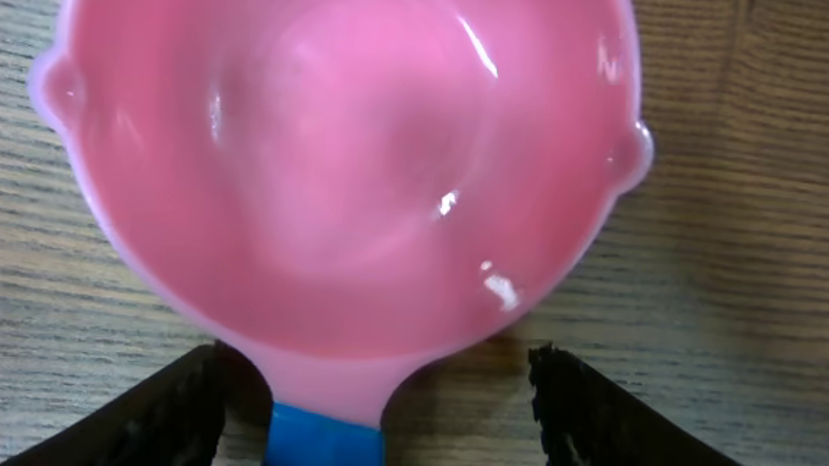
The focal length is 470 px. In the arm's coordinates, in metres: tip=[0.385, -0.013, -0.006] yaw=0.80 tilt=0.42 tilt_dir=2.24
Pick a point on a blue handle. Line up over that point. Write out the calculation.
Blue handle: pixel (324, 434)
Where the gripper would land: (385, 373)
Gap right in the picture: about -0.011 m
Gap up in the picture: about -0.001 m
Picture right, in the arm's axes = (cos(yaw), sin(yaw)) = (cos(0.80), sin(0.80)) = (0.697, 0.717)
Picture up, in the arm's axes = (-sin(yaw), cos(yaw)) = (-0.717, 0.697)
Move = gap right * picture right + gap up * picture up = -0.011 * (0.697, 0.717) + (-0.001) * (-0.717, 0.697) = (-0.007, -0.009) m
New position = tip + move = (0.385, -0.013) + (-0.007, -0.009) = (0.378, -0.022) m
Distance to move = sqrt((-0.007)^2 + (-0.009)^2) = 0.011 m
Lined up before moving (within 0.02 m)? 0.011 < 0.02, so yes
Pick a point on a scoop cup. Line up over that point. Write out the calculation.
Scoop cup: pixel (347, 150)
Where the gripper would land: (385, 373)
Gap right in the picture: about -0.008 m
Gap up in the picture: about 0.045 m
Picture right, in the arm's axes = (cos(yaw), sin(yaw)) = (cos(0.80), sin(0.80)) = (0.697, 0.717)
Picture up, in the arm's axes = (-sin(yaw), cos(yaw)) = (-0.717, 0.697)
Move = gap right * picture right + gap up * picture up = -0.008 * (0.697, 0.717) + 0.045 * (-0.717, 0.697) = (-0.038, 0.026) m
New position = tip + move = (0.385, -0.013) + (-0.038, 0.026) = (0.347, 0.013) m
Distance to move = sqrt((-0.038)^2 + 0.026^2) = 0.046 m
Lined up before moving (within 0.02 m)? 0.046 >= 0.02, so no
